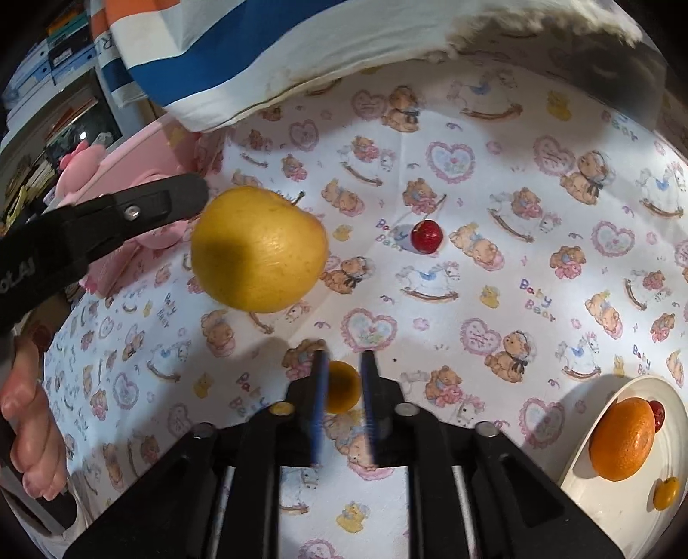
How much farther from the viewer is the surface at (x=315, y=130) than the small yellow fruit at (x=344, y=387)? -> Something like 3.1 inches.
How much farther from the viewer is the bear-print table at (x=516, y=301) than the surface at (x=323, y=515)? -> Something like 2.3 inches.
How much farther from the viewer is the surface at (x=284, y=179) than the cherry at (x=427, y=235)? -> Something like 3.1 inches.
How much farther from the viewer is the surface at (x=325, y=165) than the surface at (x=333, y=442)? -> Something like 3.8 inches.
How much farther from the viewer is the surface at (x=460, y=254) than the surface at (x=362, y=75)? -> Something like 2.0 inches.
